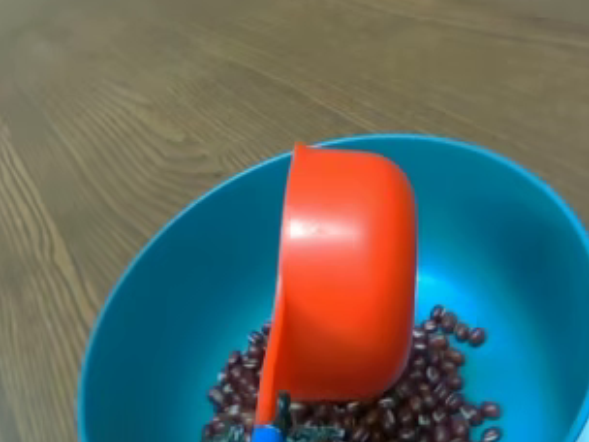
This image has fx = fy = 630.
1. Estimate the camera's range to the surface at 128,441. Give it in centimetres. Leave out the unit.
20.7
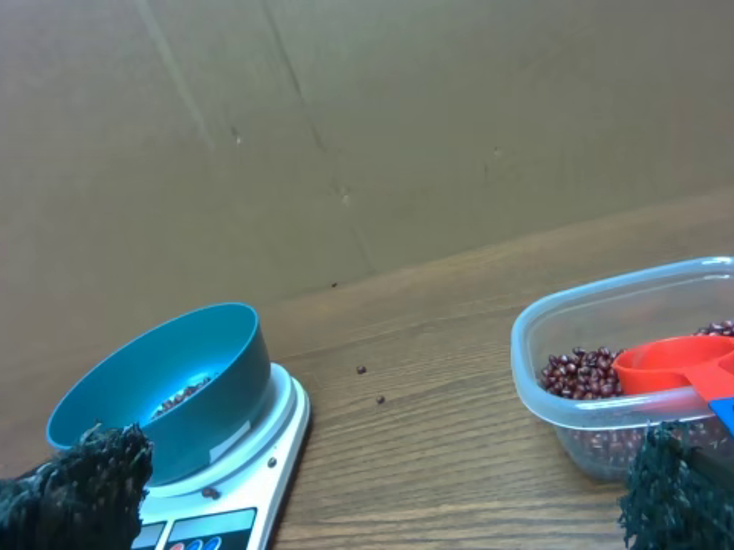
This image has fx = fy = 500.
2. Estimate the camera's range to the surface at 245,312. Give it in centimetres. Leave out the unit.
43.2
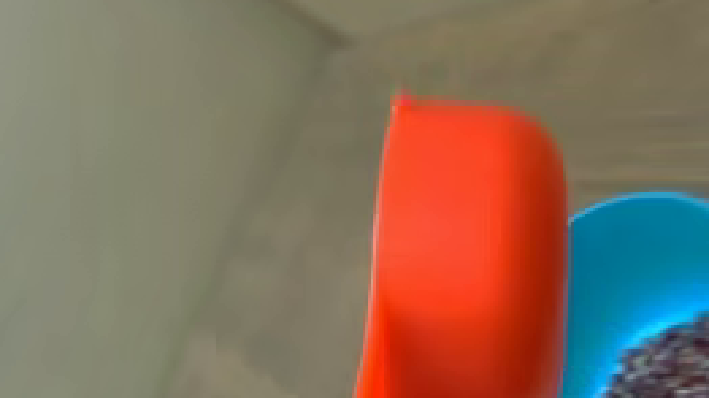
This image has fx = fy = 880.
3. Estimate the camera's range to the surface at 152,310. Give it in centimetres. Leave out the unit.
102.8
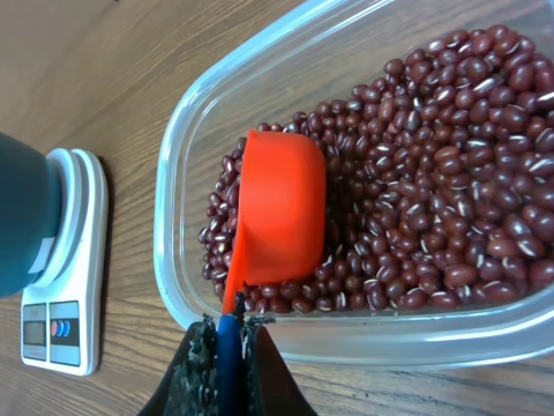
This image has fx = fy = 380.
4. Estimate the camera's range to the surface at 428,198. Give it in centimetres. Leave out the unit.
13.7
